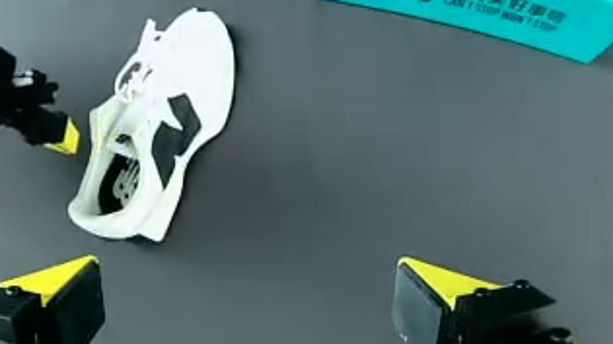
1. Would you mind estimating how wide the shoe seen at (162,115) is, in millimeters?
It measures about 121 millimeters.
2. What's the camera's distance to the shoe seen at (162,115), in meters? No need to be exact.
Its depth is about 0.43 meters.
